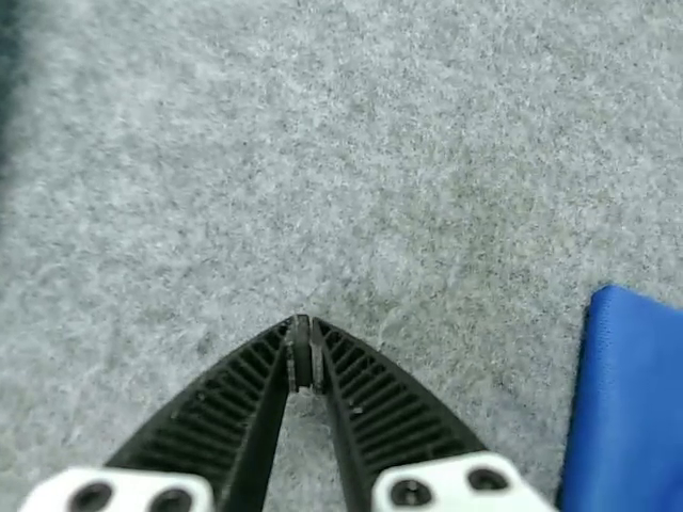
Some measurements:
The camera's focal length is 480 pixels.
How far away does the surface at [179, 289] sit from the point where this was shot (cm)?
15.7 centimeters

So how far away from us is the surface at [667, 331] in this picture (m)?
0.174 meters

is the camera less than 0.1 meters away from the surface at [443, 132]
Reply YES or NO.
NO

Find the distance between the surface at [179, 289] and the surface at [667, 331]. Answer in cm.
17.1 centimeters

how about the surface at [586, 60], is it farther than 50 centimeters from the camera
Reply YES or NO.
NO

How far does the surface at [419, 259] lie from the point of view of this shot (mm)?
174 millimeters

